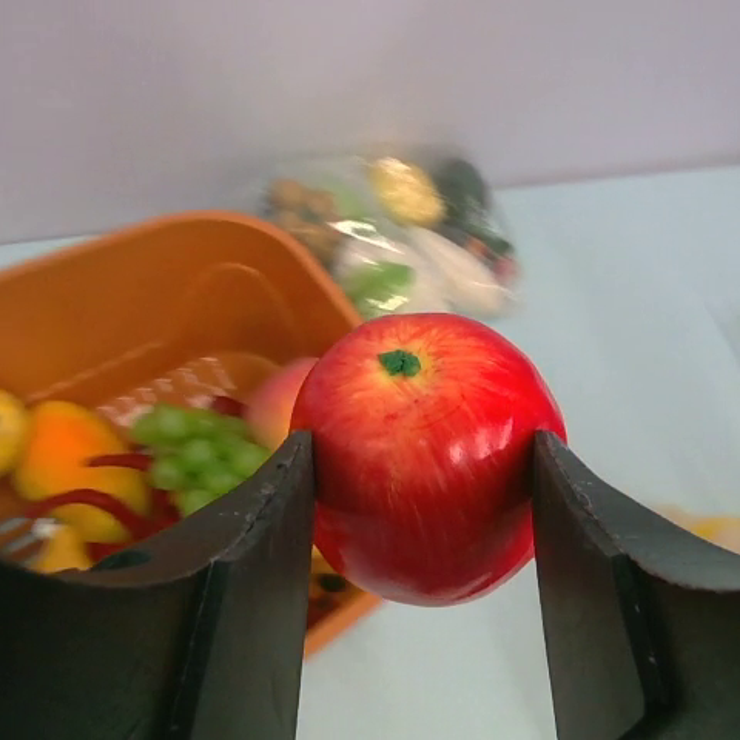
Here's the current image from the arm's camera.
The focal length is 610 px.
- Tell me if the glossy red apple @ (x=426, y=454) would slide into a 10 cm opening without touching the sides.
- Yes
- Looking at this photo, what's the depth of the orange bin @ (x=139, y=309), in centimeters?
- It's 41.8 cm away.
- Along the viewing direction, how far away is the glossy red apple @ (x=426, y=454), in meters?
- Somewhere near 0.133 m.
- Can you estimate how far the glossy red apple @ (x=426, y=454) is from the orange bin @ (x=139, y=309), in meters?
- It's about 0.355 m.
